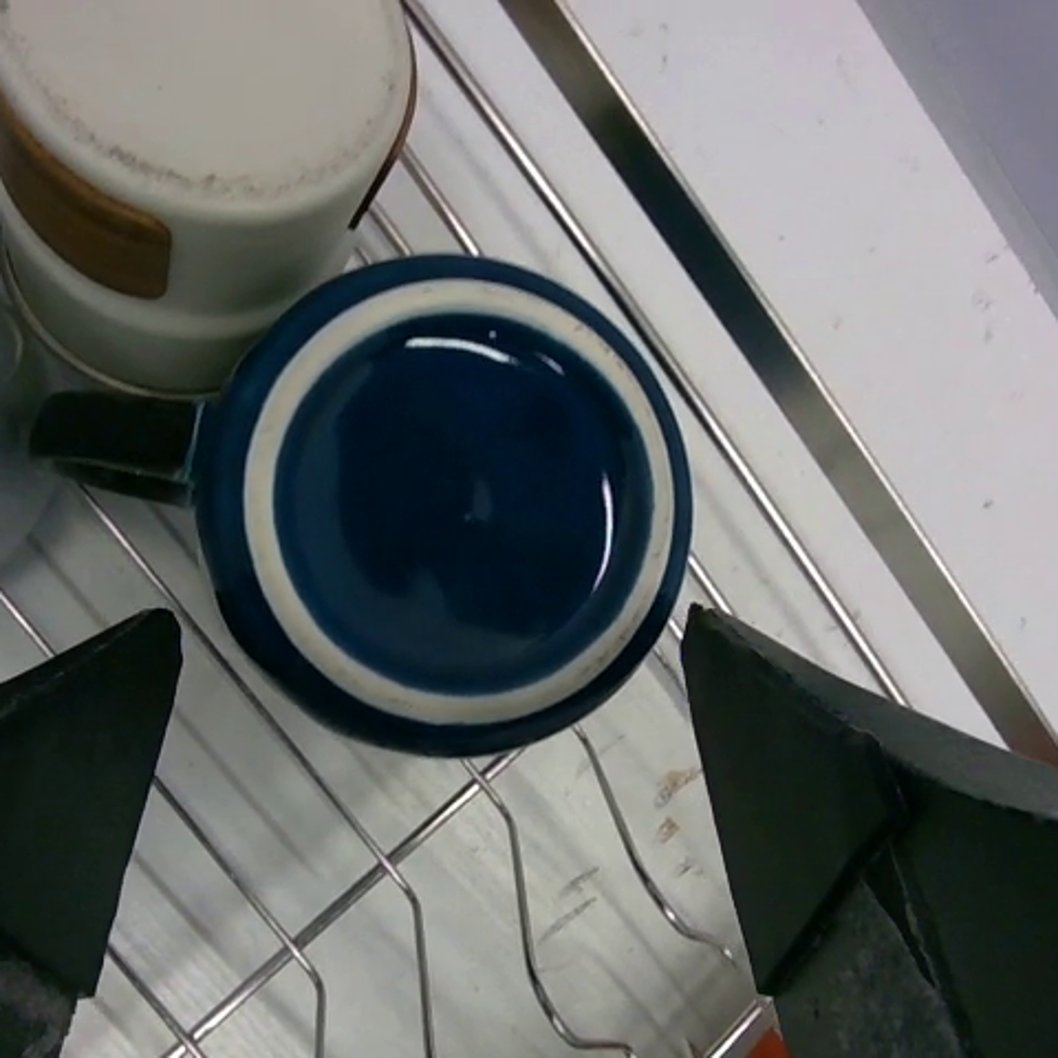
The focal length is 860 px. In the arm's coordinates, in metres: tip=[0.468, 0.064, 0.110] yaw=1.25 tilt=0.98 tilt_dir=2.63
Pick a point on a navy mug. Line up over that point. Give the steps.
Navy mug: at (435, 479)
Where the gripper would land: (422, 677)
Gap right in the image ≈ -0.001 m
Gap up in the image ≈ 0.032 m
Image right, in the arm's axes = (cos(yaw), sin(yaw)) = (cos(1.25), sin(1.25)) = (0.315, 0.949)
Image up, in the arm's axes = (-sin(yaw), cos(yaw)) = (-0.949, 0.315)
Move = gap right * image right + gap up * image up = -0.001 * (0.315, 0.949) + 0.032 * (-0.949, 0.315) = (-0.031, 0.009) m
Goal = tip + move = (0.468, 0.064) + (-0.031, 0.009) = (0.437, 0.073) m
Distance to move = sqrt((-0.031)^2 + 0.009^2) = 0.032 m
Lined up before moving (within 0.02 m)? 0.032 >= 0.02, so no
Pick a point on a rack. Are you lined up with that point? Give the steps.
Rack: at (336, 898)
Where the gripper would land: (422, 677)
Gap right in the image ≈ 0.002 m
Gap up in the image ≈ -0.066 m
Image right, in the arm's axes = (cos(yaw), sin(yaw)) = (cos(1.25), sin(1.25)) = (0.315, 0.949)
Image up, in the arm's axes = (-sin(yaw), cos(yaw)) = (-0.949, 0.315)
Move = gap right * image right + gap up * image up = 0.002 * (0.315, 0.949) + (-0.066) * (-0.949, 0.315) = (0.063, -0.019) m
Goal = tip + move = (0.468, 0.064) + (0.063, -0.019) = (0.531, 0.045) m
Distance to move = sqrt(0.063^2 + (-0.019)^2) = 0.066 m
Lined up (within 0.02 m)? 0.066 >= 0.02, so no
